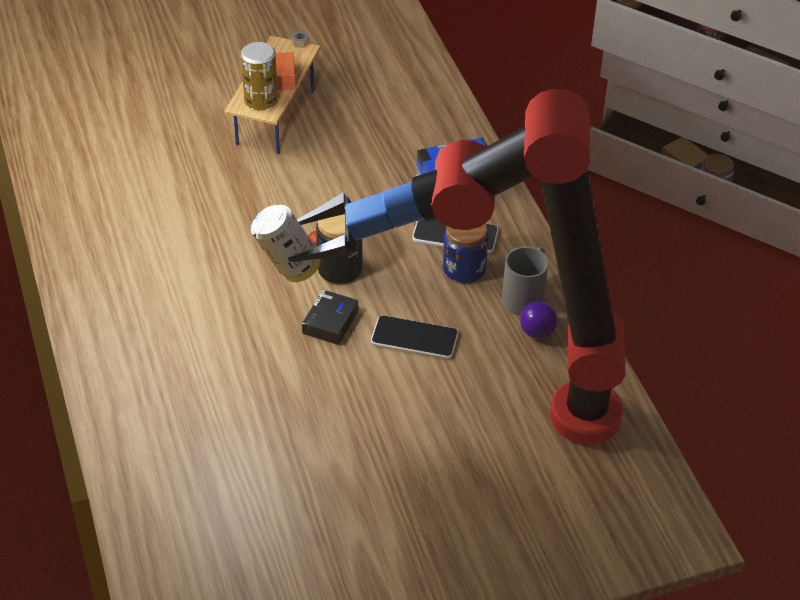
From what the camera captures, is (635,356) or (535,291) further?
(635,356)

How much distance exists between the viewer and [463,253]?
2.746m

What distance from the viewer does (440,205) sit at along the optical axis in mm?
2238

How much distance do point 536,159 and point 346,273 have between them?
0.730 metres

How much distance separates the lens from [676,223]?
4.253 meters

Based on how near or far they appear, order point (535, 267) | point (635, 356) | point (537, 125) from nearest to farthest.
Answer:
point (537, 125) < point (535, 267) < point (635, 356)

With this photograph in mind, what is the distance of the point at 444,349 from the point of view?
2.684 metres

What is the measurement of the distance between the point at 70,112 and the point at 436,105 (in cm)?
74.8

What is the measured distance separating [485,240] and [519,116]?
1.867 m

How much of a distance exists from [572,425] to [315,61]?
1.114m

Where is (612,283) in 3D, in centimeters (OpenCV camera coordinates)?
(56.7, -4.4, 408.8)

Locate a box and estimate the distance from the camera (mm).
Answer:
(330, 317), 2704 mm

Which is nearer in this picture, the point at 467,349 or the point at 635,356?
the point at 467,349

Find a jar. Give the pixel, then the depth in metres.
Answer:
(284,242), 2.301 metres

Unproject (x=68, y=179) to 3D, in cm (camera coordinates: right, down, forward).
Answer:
(-64.6, -23.5, 298.5)

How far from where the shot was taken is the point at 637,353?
3.917 m

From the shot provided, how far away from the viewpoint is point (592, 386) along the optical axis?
245.8cm

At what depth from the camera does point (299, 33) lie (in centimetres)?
312.4

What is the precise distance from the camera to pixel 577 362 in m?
2.419
